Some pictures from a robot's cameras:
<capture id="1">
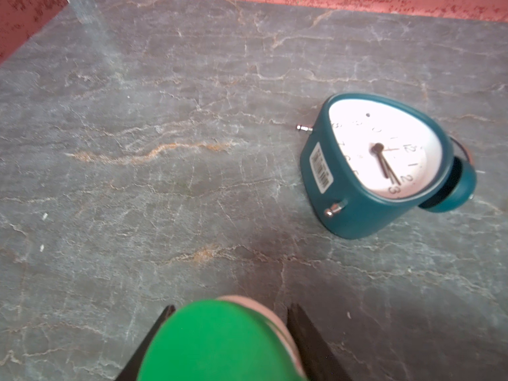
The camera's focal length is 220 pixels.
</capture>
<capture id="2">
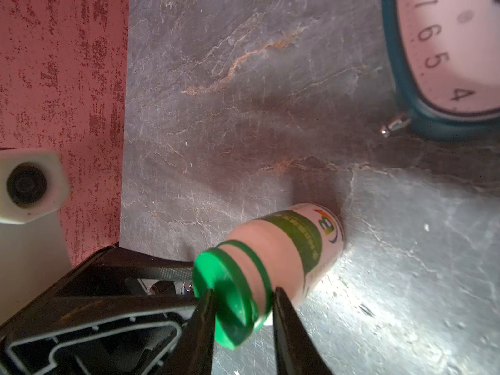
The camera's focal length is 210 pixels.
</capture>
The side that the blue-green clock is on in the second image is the right.
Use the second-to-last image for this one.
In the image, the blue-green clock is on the right.
